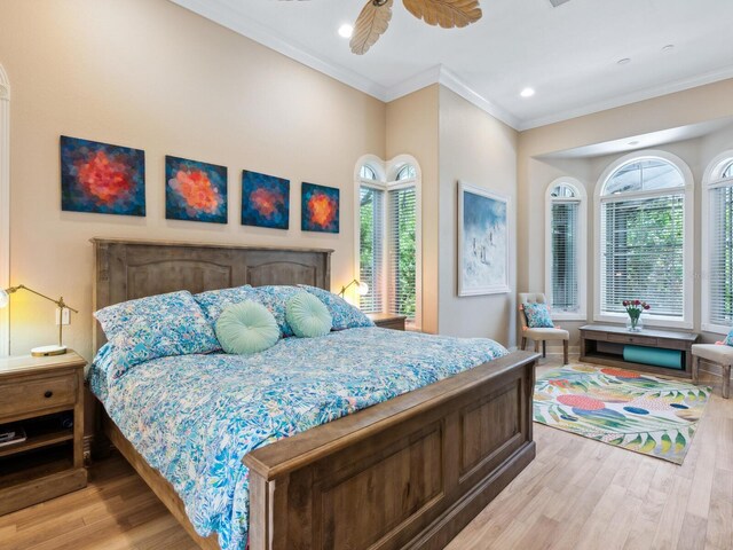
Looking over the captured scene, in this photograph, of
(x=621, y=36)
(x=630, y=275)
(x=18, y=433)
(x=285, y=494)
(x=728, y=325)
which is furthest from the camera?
(x=630, y=275)

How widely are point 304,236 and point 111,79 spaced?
1911 mm

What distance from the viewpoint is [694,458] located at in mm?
2629

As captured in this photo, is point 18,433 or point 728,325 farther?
point 728,325

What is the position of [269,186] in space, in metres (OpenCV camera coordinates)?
(-0.88, -0.81, 3.61)

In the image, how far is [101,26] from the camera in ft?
8.84

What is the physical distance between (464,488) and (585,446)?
1384 mm

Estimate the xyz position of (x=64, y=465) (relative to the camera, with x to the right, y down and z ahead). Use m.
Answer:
(-1.72, 1.09, 2.26)

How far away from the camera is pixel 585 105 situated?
16.6 ft

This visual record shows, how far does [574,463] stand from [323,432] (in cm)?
209

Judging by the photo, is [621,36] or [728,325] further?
[728,325]

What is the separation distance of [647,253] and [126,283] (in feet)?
19.8

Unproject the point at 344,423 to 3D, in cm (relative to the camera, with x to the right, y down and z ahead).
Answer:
(-8, 52, 138)

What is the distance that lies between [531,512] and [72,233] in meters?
3.21

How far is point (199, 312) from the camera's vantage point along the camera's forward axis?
2.47 m

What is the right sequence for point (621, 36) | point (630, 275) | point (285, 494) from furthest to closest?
1. point (630, 275)
2. point (621, 36)
3. point (285, 494)

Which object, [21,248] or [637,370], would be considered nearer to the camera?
[21,248]

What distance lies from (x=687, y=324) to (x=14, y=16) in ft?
22.9

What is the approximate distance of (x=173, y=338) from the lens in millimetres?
2230

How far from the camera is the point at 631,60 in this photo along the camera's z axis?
399 cm

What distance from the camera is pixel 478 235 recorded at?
4.81 metres

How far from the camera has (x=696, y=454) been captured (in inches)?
106

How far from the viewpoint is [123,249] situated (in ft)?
8.79
